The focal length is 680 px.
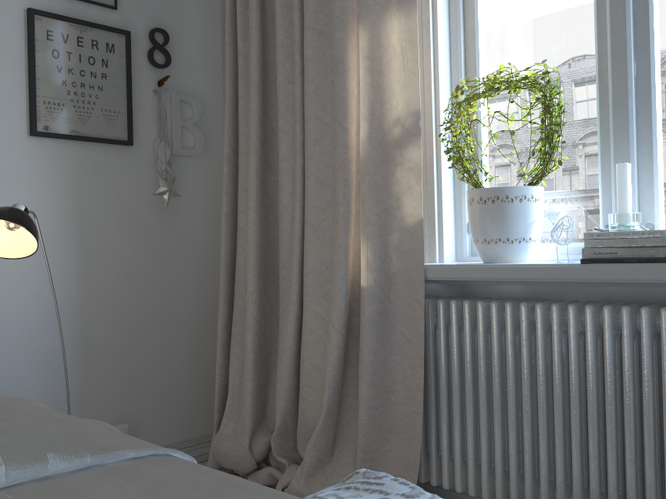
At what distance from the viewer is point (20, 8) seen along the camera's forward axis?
2.21 m

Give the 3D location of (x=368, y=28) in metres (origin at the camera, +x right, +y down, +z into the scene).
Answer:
(0.10, -0.64, 1.98)

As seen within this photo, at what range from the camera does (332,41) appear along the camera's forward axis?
204cm

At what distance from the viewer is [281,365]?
7.13ft

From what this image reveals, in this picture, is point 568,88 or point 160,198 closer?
point 568,88

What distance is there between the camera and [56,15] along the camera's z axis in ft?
7.46

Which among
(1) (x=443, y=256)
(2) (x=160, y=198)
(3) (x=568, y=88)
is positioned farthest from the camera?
(2) (x=160, y=198)

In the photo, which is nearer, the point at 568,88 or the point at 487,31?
the point at 568,88

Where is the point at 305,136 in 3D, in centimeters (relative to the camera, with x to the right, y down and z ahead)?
(-9, -35, 215)

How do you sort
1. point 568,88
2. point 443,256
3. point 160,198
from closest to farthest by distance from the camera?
point 568,88
point 443,256
point 160,198

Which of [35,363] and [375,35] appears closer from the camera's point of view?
[375,35]

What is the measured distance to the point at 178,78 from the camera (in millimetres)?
2632

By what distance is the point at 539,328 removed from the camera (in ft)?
5.72

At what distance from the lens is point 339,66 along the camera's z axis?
201 centimetres

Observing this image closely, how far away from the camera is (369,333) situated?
1.98m

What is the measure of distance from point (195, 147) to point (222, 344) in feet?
2.62

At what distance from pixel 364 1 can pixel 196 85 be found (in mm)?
954

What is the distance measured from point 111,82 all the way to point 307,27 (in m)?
0.77

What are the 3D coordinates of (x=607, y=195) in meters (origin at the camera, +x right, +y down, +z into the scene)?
(0.75, -0.15, 1.87)

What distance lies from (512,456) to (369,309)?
551 millimetres

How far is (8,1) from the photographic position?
2.18 metres

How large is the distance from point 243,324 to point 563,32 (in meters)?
1.36

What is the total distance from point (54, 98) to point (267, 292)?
0.96 meters
